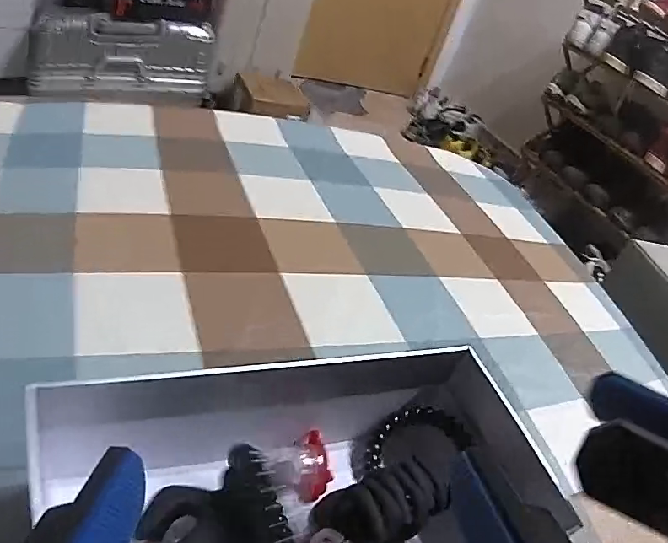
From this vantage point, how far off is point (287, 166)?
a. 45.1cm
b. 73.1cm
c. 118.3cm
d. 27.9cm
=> a
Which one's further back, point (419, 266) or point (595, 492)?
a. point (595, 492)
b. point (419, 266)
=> b
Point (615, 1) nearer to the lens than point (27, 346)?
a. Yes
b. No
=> b
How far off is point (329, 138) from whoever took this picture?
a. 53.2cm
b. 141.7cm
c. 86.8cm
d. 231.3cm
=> a
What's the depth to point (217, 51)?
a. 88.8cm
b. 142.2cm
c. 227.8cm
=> b
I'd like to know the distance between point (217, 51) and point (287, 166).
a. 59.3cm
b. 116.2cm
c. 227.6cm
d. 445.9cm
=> b
